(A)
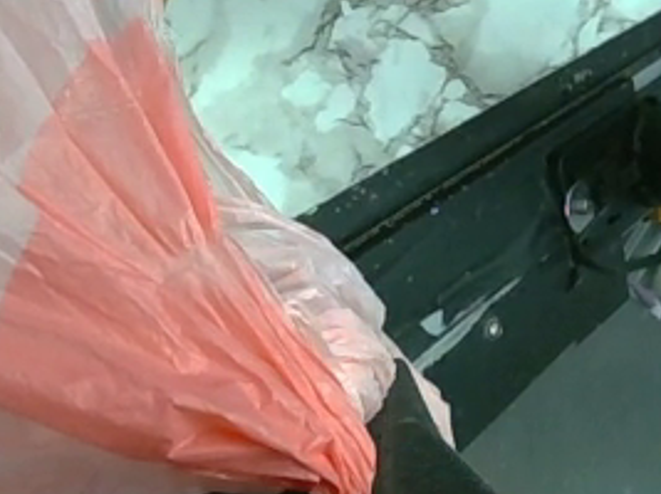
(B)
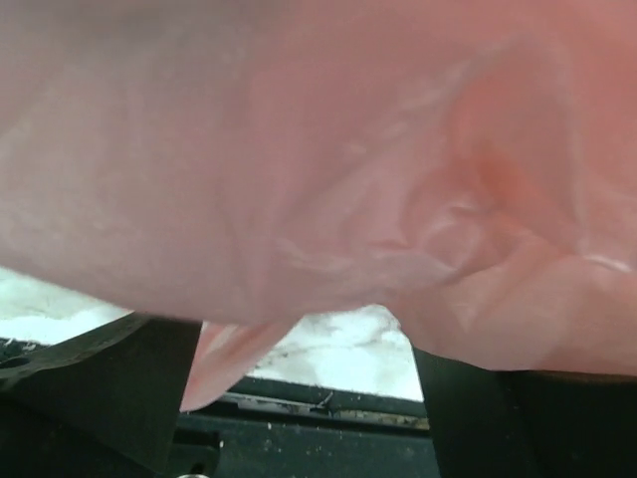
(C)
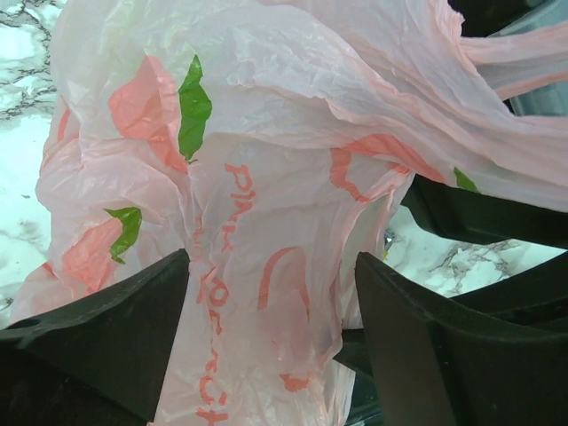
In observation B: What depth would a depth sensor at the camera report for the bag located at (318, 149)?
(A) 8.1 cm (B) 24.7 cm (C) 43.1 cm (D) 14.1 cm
(D)
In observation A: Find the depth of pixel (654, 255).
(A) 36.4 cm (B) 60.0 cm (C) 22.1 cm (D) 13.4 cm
(B)
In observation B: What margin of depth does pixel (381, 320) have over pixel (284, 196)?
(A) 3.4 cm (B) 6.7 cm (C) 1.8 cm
(B)
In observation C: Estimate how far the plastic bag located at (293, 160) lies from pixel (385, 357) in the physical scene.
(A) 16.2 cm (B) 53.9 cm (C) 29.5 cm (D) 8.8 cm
(D)
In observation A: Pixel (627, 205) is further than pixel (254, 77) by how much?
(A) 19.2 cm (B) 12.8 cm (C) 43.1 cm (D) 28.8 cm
(A)
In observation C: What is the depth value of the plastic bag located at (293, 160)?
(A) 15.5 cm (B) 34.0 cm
(A)
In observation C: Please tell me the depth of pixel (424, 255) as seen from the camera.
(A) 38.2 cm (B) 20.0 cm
(A)
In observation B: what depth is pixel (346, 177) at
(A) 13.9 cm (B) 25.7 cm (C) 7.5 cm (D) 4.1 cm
(A)
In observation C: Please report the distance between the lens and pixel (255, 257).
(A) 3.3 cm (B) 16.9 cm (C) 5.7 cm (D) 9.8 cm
(B)
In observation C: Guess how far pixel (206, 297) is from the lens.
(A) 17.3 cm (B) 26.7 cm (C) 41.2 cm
(A)
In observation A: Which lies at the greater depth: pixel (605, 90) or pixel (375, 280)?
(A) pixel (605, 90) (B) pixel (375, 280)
(A)
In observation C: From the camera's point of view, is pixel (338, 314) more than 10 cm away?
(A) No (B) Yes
(B)
